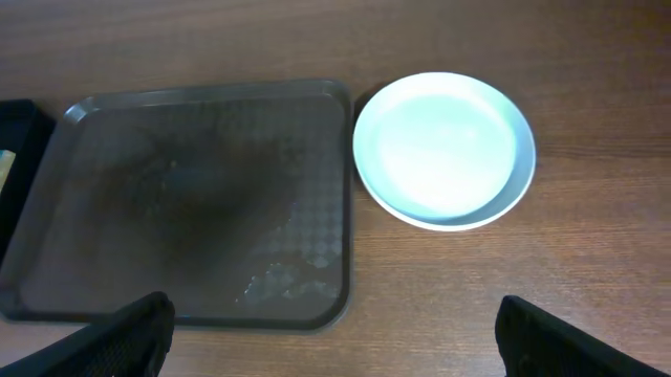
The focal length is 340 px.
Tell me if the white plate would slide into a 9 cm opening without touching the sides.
No.

